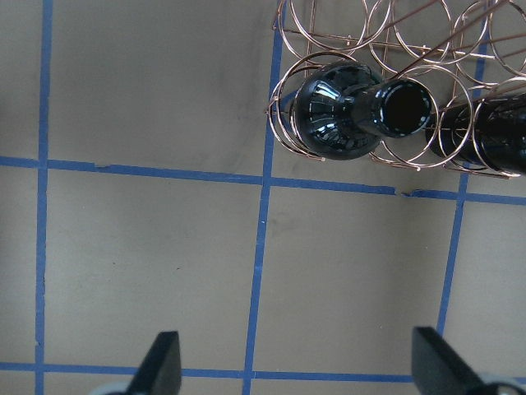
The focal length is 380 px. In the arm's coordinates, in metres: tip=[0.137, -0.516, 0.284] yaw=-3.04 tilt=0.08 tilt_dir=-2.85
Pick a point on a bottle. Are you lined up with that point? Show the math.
Bottle: pixel (346, 109)
Going straight down, the gripper lands at: (256, 229)
Offset right in the picture ≈ 0.048 m
Offset up in the picture ≈ 0.108 m
Picture right, in the arm's axes = (cos(yaw), sin(yaw)) = (cos(-3.04), sin(-3.04)) = (-0.995, -0.101)
Picture up, in the arm's axes = (-sin(yaw), cos(yaw)) = (0.101, -0.995)
Move = offset right × picture right + offset up × picture up = 0.048 × (-0.995, -0.101) + 0.108 × (0.101, -0.995) = (-0.037, -0.112) m
New position = tip + move = (0.137, -0.516) + (-0.037, -0.112) = (0.100, -0.628) m
Distance to move = √((-0.037)² + (-0.112)²) = 0.118 m
Lined up (within 0.02 m)? 0.118 ≥ 0.02, so no
